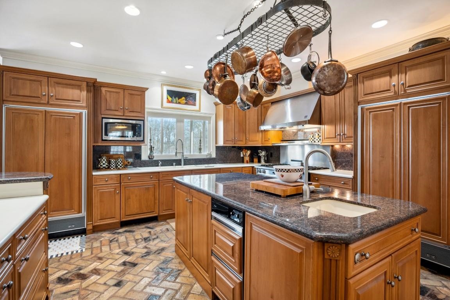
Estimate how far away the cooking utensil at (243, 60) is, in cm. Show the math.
Endpoints: (243, 46), (243, 74)
True span ≈ 25.4 cm
Span in the image = 74 - 46 = 28 px
Focal length ≈ 200 px
Depth = focal length × true span / span in the image = 200 × 25.4 / 28 = 181.4 cm
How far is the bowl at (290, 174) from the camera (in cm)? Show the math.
Endpoints: (273, 170), (303, 170)
True span ≈ 28.3 cm
Span in the image = 303 - 273 = 30 px
Depth = focal length × true span / span in the image = 200 × 28.3 / 30 = 188.7 cm
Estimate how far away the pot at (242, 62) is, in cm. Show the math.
Endpoints: (231, 66), (255, 54)
True span ≈ 23.6 cm
Span in the image = √((255 - 231)² + (66 - 54)²) = 27 px
Depth = focal length × true span / span in the image = 200 × 23.6 / 27 = 174.8 cm
